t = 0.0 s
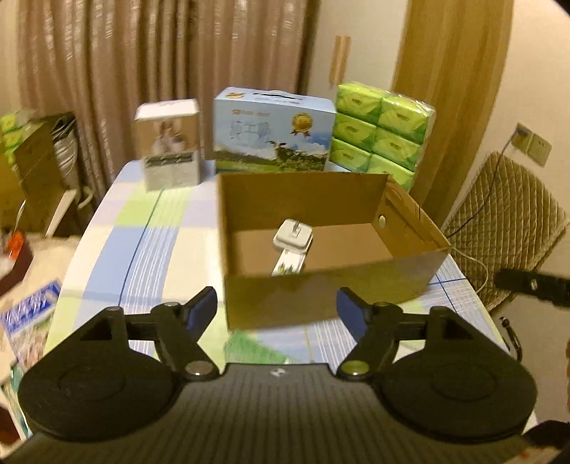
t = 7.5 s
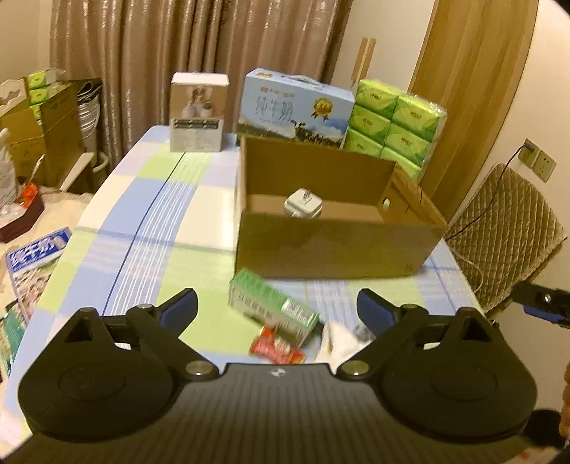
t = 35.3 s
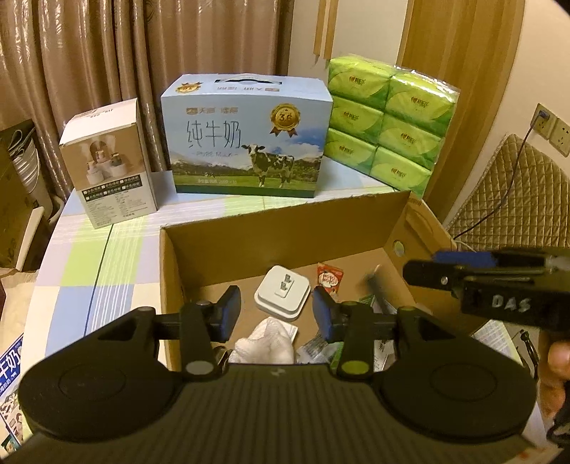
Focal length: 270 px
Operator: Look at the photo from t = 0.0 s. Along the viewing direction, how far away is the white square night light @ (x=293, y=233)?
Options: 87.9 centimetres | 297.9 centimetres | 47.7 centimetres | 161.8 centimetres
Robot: 47.7 centimetres
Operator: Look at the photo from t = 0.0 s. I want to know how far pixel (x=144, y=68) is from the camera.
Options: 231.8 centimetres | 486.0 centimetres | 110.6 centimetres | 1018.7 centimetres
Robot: 110.6 centimetres
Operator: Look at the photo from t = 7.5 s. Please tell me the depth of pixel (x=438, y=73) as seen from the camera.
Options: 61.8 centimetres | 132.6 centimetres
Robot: 61.8 centimetres
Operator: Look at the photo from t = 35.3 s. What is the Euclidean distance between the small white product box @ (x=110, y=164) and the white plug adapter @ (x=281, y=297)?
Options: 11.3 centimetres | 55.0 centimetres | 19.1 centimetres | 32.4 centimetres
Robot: 32.4 centimetres
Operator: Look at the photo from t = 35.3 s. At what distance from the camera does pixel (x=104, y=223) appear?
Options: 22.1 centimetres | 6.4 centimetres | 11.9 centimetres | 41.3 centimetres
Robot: 41.3 centimetres
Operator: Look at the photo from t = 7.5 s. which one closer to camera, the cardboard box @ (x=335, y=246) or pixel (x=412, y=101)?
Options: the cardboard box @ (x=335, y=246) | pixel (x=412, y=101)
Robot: the cardboard box @ (x=335, y=246)
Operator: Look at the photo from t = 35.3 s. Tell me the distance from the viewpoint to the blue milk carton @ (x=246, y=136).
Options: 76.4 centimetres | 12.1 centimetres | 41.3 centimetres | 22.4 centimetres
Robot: 41.3 centimetres
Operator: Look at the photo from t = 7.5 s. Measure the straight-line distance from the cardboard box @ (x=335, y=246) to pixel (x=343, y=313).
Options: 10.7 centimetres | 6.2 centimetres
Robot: 10.7 centimetres
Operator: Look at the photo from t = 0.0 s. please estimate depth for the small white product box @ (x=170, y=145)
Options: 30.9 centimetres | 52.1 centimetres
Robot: 52.1 centimetres
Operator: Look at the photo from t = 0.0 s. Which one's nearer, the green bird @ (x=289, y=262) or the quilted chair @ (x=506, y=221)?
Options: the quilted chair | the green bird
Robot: the green bird
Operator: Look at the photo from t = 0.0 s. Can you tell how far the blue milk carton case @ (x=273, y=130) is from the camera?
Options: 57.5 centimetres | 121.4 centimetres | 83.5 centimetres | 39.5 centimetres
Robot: 57.5 centimetres
